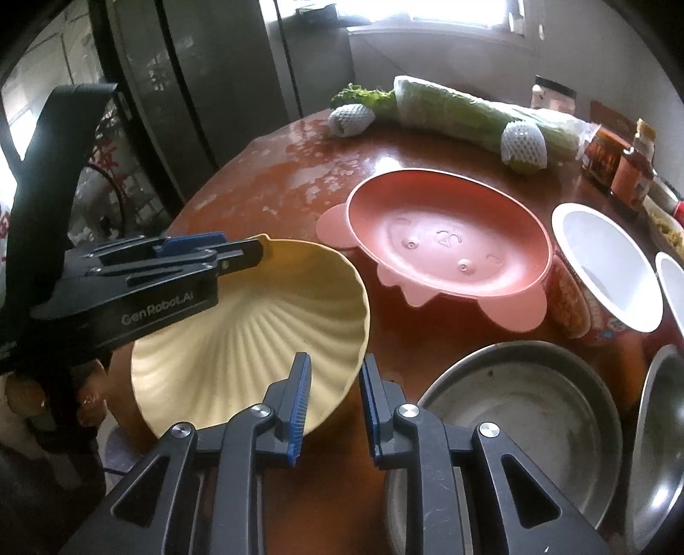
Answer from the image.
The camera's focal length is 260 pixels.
Prompt: Which is the more distant of the pink animal-shaped bowl at [444, 248] and point [327, 177]? Reply in plain English.
Response: As for the pink animal-shaped bowl at [444, 248] and point [327, 177], the farther away is point [327, 177].

Prompt: Point [396, 317] vs point [273, 118]: is the first one farther from the camera?
Response: no

Prompt: What's the distance from my viewpoint to point [317, 200]? Reply in plain English.
Response: From the lens, point [317, 200] is about 24.8 cm away.

Prompt: what is distance of point [496, 474] to the camera
Reply in plain English.
Response: The z-distance from the camera to point [496, 474] is 4.7 cm.

